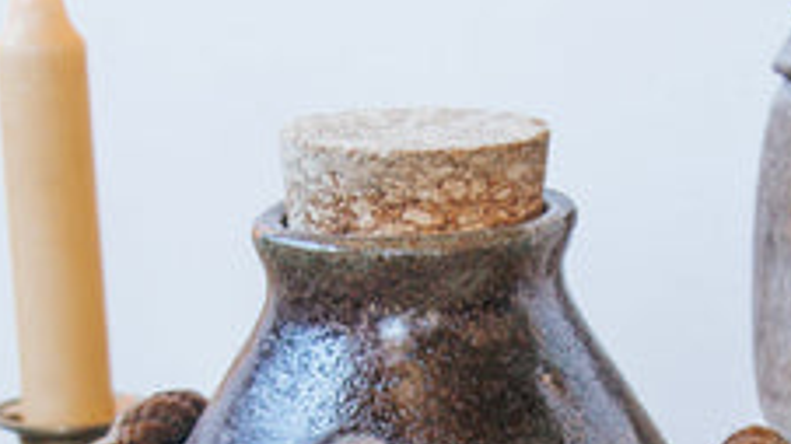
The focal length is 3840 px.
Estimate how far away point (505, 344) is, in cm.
85.9
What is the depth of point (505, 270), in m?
0.858
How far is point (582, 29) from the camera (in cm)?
111.3
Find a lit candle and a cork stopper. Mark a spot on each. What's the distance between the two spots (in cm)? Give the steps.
Lit candle: pixel (54, 180), depth ~ 97.7 cm
Cork stopper: pixel (411, 173), depth ~ 84.7 cm
Gap across the image ~ 9.2 cm
Depth gap = 97.7 - 84.7 = 13.0 cm
Total distance = sqrt(gap across the image**2 + depth gap**2) = sqrt(9.2**2 + 13.0**2) = 15.9 cm
